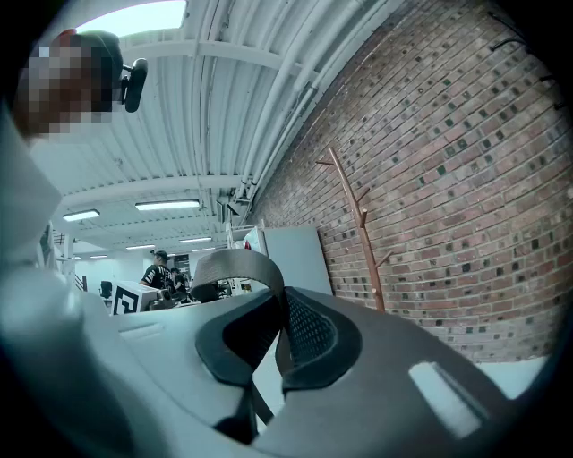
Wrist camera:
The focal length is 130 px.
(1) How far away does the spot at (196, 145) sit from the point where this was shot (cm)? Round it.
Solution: 149 cm
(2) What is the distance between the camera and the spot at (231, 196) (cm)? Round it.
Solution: 292 cm
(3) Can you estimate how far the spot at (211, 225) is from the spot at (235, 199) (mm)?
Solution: 2064 mm
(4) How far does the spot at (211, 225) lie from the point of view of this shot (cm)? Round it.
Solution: 402 cm
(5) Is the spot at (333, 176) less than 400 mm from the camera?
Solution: No
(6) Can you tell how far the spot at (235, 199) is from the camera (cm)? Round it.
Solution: 260 cm
